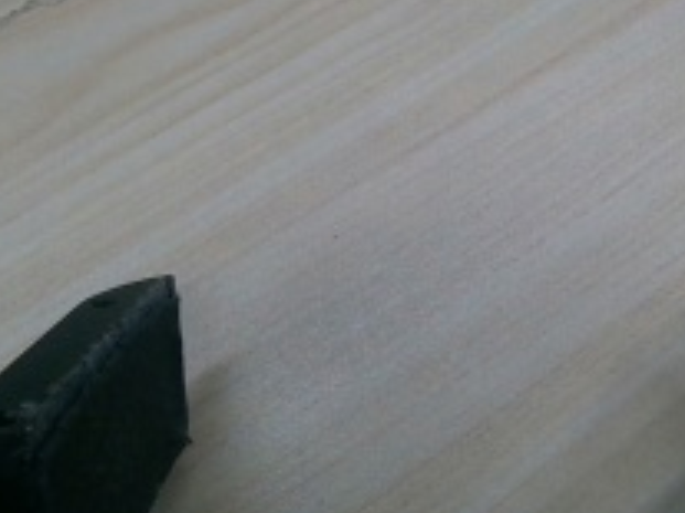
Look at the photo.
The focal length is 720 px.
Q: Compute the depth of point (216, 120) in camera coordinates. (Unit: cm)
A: 13.5cm.
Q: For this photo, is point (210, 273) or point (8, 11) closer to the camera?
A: Point (210, 273).
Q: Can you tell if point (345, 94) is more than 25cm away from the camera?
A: No.
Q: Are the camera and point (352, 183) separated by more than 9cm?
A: Yes.
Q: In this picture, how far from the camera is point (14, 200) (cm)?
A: 12.9cm.
